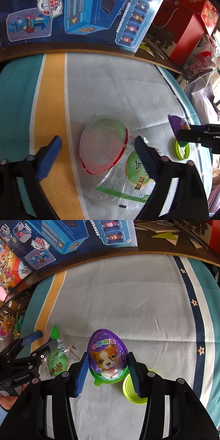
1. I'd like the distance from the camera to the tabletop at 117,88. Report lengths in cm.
It's 20.7 centimetres away.
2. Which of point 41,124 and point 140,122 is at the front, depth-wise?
Point 41,124 is closer to the camera.
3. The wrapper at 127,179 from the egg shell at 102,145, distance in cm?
~5.2 centimetres
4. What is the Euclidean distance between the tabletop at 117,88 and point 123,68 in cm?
Straight line: 8.3 centimetres.
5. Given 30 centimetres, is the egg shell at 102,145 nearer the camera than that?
yep
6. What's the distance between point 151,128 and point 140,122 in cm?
The distance is about 2.5 centimetres.
